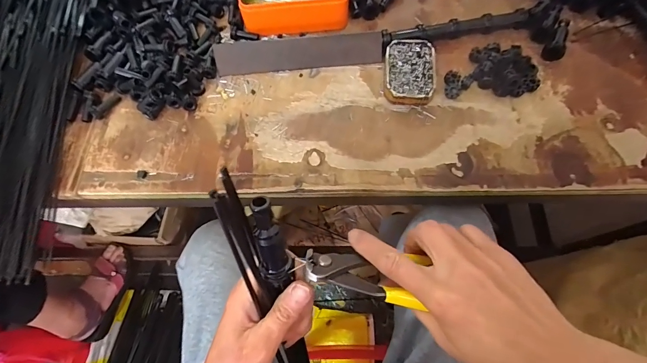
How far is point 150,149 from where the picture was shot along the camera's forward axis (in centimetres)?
39.3

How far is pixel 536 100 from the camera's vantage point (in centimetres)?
39.7

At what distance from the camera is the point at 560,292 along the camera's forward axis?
53.3 cm

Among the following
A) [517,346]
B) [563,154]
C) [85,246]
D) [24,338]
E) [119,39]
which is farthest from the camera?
[85,246]

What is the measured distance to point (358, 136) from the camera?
396mm

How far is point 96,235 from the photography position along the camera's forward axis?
2.837ft

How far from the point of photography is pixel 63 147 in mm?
394

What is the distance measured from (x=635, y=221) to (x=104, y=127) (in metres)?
0.90

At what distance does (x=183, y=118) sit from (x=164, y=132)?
29 mm

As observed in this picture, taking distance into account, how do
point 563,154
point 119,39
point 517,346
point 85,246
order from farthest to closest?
point 85,246 > point 119,39 > point 563,154 > point 517,346

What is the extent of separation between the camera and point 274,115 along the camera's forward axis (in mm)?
408

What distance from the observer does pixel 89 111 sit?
1.322 ft

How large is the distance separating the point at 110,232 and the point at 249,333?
0.82m

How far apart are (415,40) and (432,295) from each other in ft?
1.09

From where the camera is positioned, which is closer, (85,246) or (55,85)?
(55,85)

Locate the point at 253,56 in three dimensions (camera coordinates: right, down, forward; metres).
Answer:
(-0.094, -0.166, 0.430)

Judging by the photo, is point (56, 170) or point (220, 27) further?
point (220, 27)

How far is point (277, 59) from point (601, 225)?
74.5 centimetres

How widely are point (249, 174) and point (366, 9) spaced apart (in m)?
0.28

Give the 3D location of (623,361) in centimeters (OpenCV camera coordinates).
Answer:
(17.7, 10.6, 19.0)

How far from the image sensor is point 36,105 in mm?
394

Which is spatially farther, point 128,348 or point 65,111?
point 128,348

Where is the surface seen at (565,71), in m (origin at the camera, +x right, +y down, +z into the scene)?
(0.305, -0.139, 0.407)
